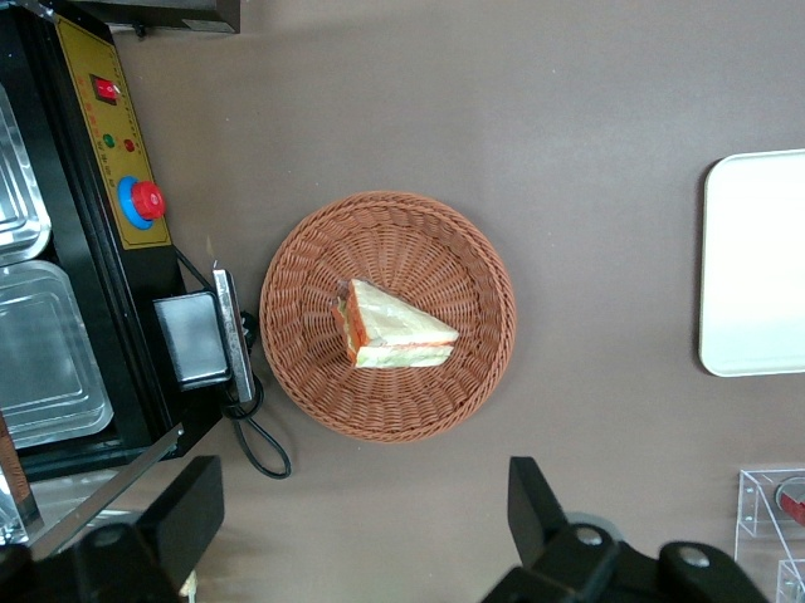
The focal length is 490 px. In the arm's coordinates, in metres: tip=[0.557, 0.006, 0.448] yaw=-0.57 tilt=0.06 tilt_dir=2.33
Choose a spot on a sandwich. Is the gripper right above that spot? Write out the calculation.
Sandwich: pixel (393, 329)
Going straight down, the gripper lands at: (413, 297)
Error right in the picture ≈ -0.019 m
Error up in the picture ≈ -0.023 m
Picture right, in the arm's axes = (cos(yaw), sin(yaw)) = (cos(-0.57), sin(-0.57)) = (0.842, -0.540)
Picture up, in the arm's axes = (-sin(yaw), cos(yaw)) = (0.540, 0.842)
Move = error right × picture right + error up × picture up = -0.019 × (0.842, -0.540) + (-0.023) × (0.540, 0.842) = (-0.028, -0.009) m
New position = tip + move = (0.557, 0.006) + (-0.028, -0.009) = (0.529, -0.003) m
Length of the move = √((-0.028)² + (-0.009)²) = 0.029 m
Lined up (within 0.02 m)? 0.029 ≥ 0.02, so no
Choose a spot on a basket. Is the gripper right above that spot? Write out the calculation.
Basket: pixel (308, 253)
Going straight down, the gripper lands at: (413, 297)
Error right in the picture ≈ -0.121 m
Error up in the picture ≈ 0.055 m
Picture right, in the arm's axes = (cos(yaw), sin(yaw)) = (cos(-0.57), sin(-0.57)) = (0.842, -0.540)
Picture up, in the arm's axes = (-sin(yaw), cos(yaw)) = (0.540, 0.842)
Move = error right × picture right + error up × picture up = -0.121 × (0.842, -0.540) + 0.055 × (0.540, 0.842) = (-0.072, 0.112) m
New position = tip + move = (0.557, 0.006) + (-0.072, 0.112) = (0.485, 0.118) m
Length of the move = √((-0.072)² + 0.112²) = 0.133 m
Lined up (within 0.02 m)? 0.133 ≥ 0.02, so no
